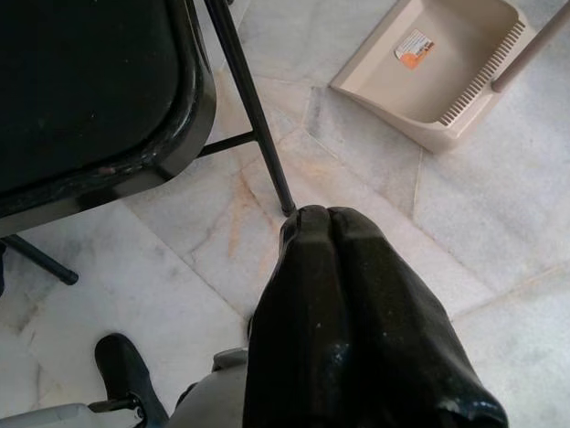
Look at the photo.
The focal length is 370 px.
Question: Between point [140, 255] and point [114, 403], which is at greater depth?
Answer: Point [140, 255].

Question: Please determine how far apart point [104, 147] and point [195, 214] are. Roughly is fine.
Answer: 42 cm.

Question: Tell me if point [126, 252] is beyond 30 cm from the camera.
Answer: Yes.

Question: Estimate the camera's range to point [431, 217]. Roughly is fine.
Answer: 61 cm.

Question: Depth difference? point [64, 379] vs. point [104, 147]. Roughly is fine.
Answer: 41 cm.

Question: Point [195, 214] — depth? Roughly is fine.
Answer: 65 cm.

